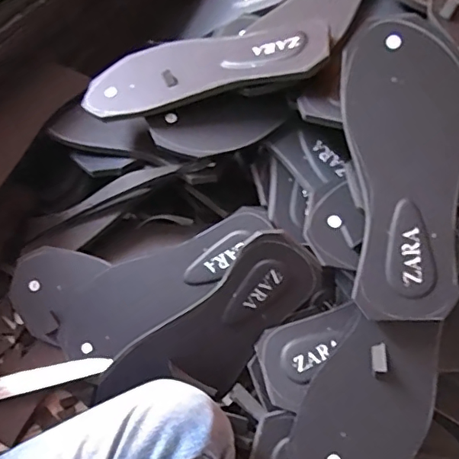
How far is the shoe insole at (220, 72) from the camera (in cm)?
51.3
